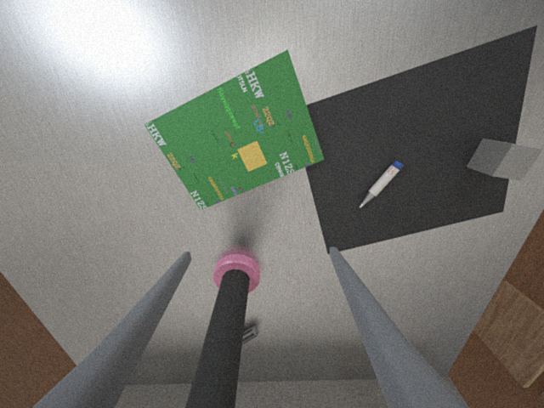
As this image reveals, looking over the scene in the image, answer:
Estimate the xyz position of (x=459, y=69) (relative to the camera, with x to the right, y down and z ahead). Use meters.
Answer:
(0.239, -0.171, 0.272)

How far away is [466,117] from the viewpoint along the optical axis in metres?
0.297

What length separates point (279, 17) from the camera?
0.818ft

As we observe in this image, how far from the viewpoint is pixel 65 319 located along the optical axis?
48.9 cm

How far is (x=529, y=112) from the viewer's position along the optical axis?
0.965 feet

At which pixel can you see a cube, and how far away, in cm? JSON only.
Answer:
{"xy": [503, 159], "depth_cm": 27.9}

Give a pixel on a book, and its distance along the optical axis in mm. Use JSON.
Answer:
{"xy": [240, 133], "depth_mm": 298}

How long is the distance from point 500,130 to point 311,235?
31.2 cm

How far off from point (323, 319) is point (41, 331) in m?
2.398

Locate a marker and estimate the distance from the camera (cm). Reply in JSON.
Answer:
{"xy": [382, 181], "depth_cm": 32.5}

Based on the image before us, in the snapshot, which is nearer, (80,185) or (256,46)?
(256,46)

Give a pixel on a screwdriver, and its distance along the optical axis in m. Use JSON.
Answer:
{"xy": [250, 334], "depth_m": 0.483}

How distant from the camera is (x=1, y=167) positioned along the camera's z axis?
330mm

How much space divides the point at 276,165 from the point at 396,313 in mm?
437

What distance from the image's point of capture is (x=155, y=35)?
25.7 centimetres

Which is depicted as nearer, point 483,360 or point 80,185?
point 80,185

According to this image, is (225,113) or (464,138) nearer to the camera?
(225,113)

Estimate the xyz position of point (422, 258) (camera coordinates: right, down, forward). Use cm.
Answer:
(28.9, 10.5, 40.9)

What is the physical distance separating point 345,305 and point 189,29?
0.546 meters

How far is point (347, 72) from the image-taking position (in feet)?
0.898

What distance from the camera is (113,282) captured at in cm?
43.8
